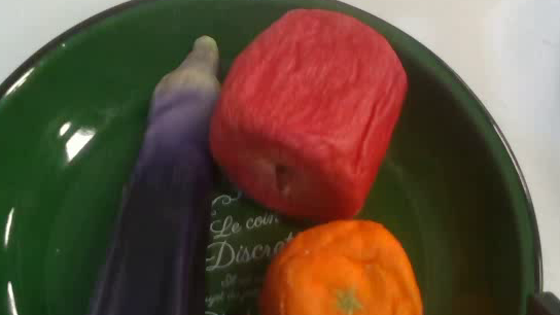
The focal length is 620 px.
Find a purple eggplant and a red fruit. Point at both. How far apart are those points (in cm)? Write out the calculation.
Purple eggplant: pixel (147, 277), depth ~ 20.9 cm
Red fruit: pixel (307, 108), depth ~ 20.8 cm
Gap across the image ~ 7.8 cm
Depth gap = 20.9 - 20.8 = 0.1 cm
Distance = sqrt(gap across the image**2 + depth gap**2) = sqrt(7.8**2 + 0.1**2) = 7.8 cm
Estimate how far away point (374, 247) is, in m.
0.208
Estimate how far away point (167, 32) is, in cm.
26.0
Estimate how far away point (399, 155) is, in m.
0.262
